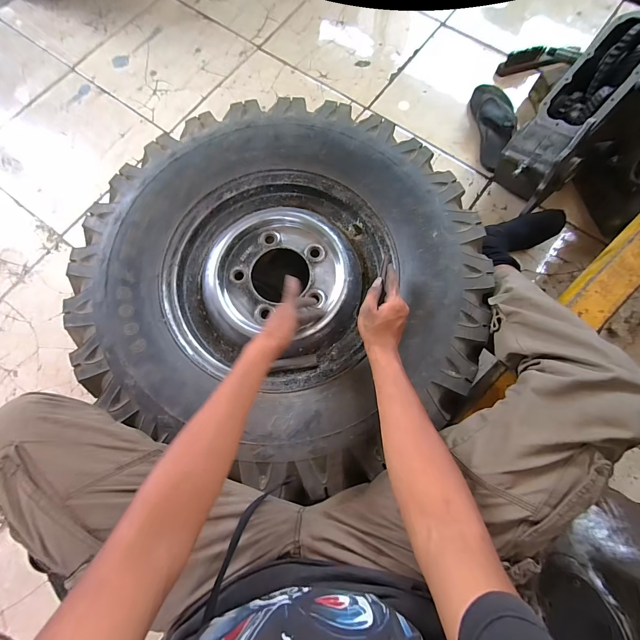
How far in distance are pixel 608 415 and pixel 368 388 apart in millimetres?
292

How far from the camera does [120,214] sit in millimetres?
587

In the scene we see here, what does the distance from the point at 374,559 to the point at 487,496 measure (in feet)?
0.498

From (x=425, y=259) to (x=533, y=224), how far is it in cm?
33.5

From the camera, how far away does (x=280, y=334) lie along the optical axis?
468 millimetres

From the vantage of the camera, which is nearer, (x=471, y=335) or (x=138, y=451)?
(x=138, y=451)

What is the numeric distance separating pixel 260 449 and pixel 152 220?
45.0 centimetres

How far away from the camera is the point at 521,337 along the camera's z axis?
1.559ft

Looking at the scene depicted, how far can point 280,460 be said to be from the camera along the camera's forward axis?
489 mm

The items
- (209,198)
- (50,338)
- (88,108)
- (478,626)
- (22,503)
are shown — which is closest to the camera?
(478,626)

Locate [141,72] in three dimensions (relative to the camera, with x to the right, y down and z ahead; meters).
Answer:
(-0.499, -0.691, 0.891)

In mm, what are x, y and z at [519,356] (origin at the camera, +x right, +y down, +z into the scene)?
(304, 55, 485)

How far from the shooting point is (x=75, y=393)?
72.3 cm

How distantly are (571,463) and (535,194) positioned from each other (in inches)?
23.15

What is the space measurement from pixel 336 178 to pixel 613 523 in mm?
773

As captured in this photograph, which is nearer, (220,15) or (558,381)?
(558,381)

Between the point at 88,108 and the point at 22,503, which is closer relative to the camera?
the point at 22,503

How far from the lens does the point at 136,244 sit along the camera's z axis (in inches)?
22.60

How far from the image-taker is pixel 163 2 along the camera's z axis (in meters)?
0.928

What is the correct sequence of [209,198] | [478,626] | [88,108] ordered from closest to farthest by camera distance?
1. [478,626]
2. [209,198]
3. [88,108]

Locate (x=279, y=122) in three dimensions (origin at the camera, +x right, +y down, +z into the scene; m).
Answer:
(-0.079, -0.386, 0.624)

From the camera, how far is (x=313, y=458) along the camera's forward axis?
0.495 m

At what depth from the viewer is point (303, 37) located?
2.981 ft
